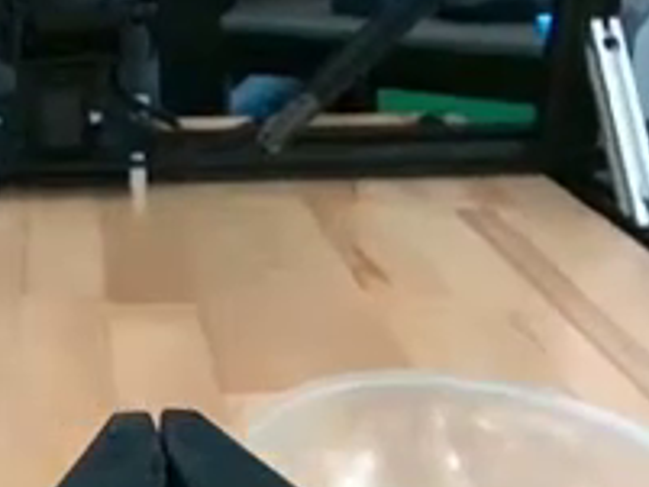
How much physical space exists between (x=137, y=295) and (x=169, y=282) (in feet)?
0.079

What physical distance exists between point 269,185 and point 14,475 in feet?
1.284

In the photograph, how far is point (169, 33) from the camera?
1.068 metres

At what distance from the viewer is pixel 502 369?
52.6 centimetres

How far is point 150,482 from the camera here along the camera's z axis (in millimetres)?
85

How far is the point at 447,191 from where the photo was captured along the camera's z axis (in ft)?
2.521

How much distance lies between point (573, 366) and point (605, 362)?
0.050 feet

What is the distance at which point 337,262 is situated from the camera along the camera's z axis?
63.2 centimetres

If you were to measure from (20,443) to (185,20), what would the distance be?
70.6 centimetres

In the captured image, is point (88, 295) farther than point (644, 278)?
No

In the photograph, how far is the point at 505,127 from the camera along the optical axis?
86.2cm

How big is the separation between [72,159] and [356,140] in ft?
0.714

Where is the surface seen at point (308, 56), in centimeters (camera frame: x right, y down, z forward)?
(-2.0, -17.4, 100.4)

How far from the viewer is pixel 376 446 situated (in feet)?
1.307

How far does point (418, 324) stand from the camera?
56.5 cm

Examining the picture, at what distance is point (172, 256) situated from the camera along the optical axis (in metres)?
0.623

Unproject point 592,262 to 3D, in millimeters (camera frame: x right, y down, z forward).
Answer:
(148, 12, 662)

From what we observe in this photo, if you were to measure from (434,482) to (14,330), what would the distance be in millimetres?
229

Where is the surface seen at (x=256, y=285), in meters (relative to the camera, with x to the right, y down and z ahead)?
(-0.040, 0.024, 0.593)
